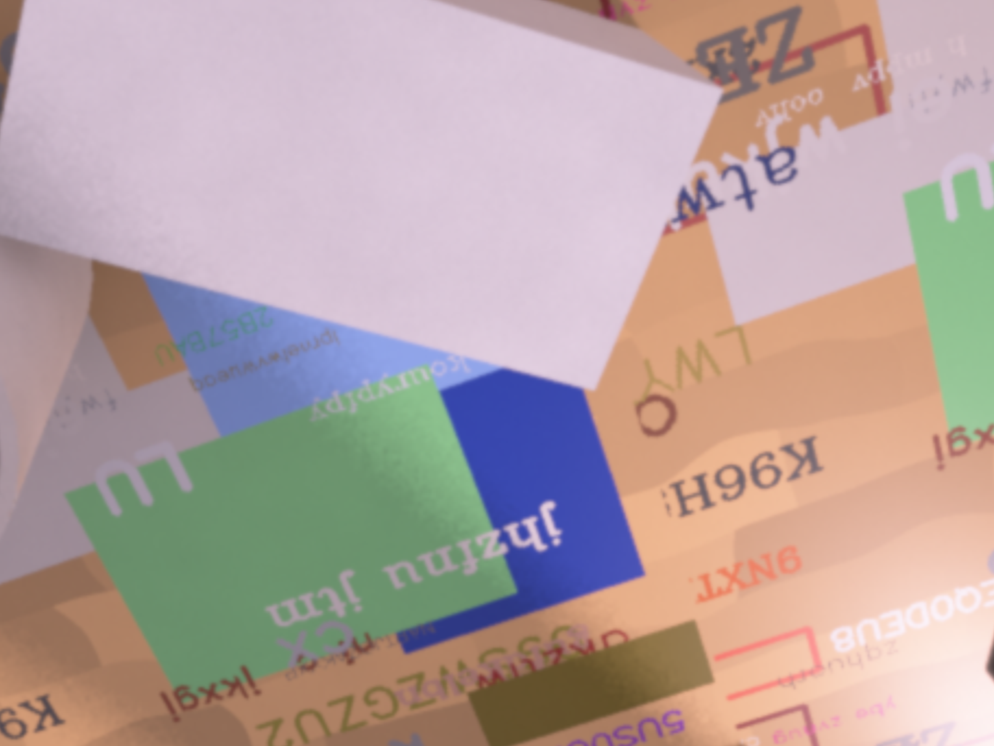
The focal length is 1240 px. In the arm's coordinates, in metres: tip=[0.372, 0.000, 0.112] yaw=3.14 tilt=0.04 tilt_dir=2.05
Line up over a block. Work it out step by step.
Block: pixel (336, 127)
Spot straight below the gripper: (356, 181)
Gap right in the picture ≈ -0.004 m
Gap up in the picture ≈ 0.009 m
Picture right, in the arm's axes = (cos(yaw), sin(yaw)) = (cos(3.14), sin(3.14)) = (-1.000, 0.002)
Picture up, in the arm's axes = (-sin(yaw), cos(yaw)) = (-0.002, -1.000)
Move = gap right × picture right + gap up × picture up = -0.004 × (-1.000, 0.002) + 0.009 × (-0.002, -1.000) = (0.004, -0.009) m
New position = tip + move = (0.372, 0.000) + (0.004, -0.009) = (0.376, -0.009) m
Length of the move = √(0.004² + (-0.009)²) = 0.010 m
Lined up before the move (within 0.02 m)? 0.010 < 0.02, so yes
